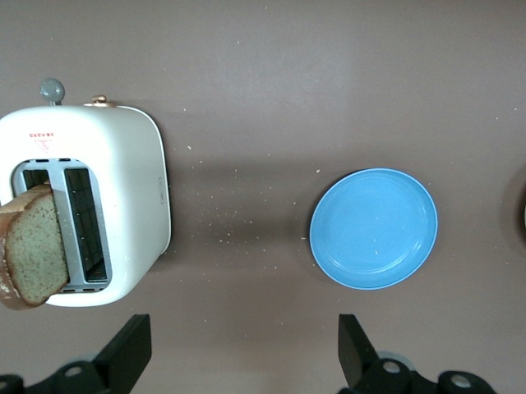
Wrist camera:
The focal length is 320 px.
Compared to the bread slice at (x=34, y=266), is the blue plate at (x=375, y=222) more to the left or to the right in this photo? Right.
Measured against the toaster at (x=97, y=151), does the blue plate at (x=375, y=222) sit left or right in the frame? Right.
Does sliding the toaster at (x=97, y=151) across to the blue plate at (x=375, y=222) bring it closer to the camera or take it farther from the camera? Farther.
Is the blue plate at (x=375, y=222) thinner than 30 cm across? Yes.
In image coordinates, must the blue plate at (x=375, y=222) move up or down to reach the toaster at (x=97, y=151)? Up.
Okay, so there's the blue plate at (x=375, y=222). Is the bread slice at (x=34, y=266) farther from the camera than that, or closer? Closer.
